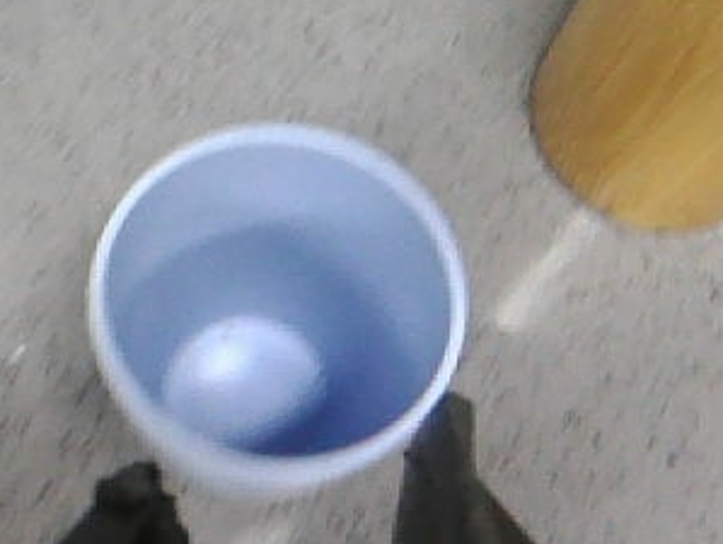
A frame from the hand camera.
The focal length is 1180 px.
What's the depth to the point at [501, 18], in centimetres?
40.4 cm.

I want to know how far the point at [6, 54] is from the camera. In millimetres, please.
371 mm.

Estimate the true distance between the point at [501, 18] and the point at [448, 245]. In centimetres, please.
17.3 cm.

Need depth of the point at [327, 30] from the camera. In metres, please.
0.392 m.

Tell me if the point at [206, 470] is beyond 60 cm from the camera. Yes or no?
No.

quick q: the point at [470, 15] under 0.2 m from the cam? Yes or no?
No.

